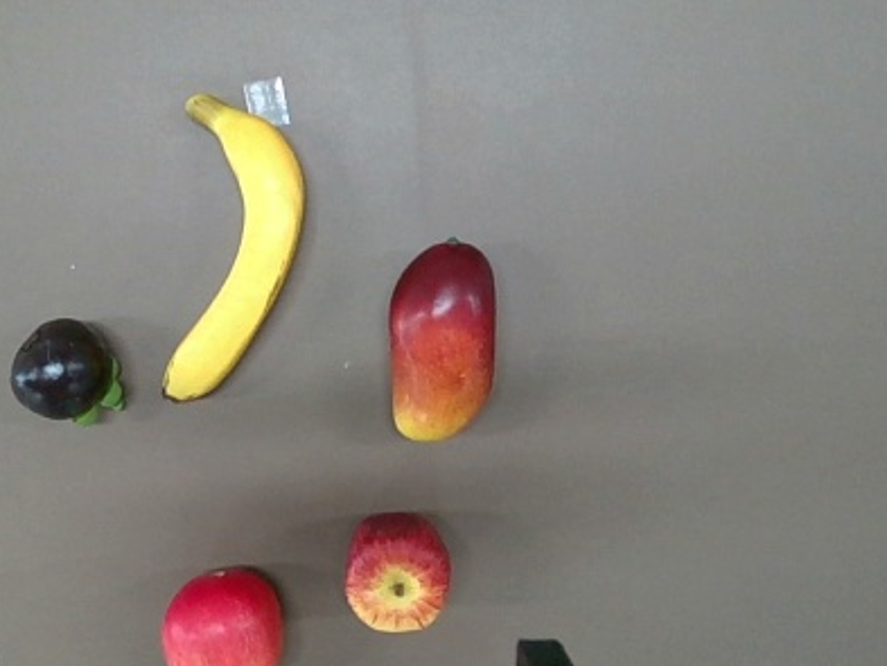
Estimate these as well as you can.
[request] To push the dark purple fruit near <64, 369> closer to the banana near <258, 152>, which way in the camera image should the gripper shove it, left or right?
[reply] Right.
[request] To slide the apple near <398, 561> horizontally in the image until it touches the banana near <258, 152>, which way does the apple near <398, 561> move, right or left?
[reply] Left.
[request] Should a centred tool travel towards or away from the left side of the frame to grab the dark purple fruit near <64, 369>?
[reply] Towards.
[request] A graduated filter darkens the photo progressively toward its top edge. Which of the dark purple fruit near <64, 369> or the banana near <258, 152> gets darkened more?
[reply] The banana.
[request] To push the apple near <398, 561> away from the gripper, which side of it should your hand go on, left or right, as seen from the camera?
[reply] Left.
